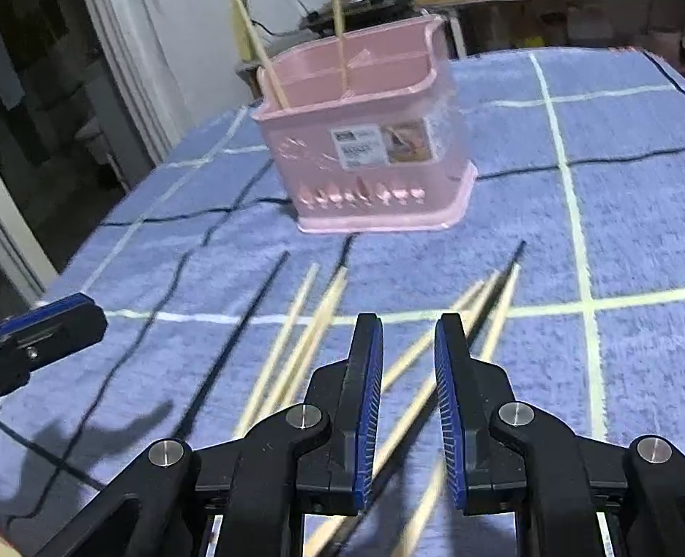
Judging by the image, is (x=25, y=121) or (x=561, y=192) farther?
(x=25, y=121)

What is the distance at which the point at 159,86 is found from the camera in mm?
1207

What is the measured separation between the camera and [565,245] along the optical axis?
0.873 ft

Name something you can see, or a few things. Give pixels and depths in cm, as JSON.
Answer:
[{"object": "caddy", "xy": [364, 141], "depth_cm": 30.7}]

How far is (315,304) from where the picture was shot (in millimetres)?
314

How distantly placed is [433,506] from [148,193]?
22.83 inches

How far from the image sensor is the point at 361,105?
11.25 inches

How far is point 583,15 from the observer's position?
44.55 inches

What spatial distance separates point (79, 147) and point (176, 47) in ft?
8.07

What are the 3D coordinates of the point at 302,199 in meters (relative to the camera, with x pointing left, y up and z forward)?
(0.034, 0.066, 0.374)

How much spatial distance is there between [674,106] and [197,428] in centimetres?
50.2

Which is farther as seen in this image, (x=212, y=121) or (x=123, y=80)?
(x=123, y=80)

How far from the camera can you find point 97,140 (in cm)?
233.0

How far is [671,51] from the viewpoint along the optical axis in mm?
1042

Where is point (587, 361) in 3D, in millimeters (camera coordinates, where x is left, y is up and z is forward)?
(-123, -46, 204)

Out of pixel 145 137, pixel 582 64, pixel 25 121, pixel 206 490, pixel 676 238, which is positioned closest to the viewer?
pixel 206 490

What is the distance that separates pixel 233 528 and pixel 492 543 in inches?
5.75

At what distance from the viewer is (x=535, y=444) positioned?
0.07m
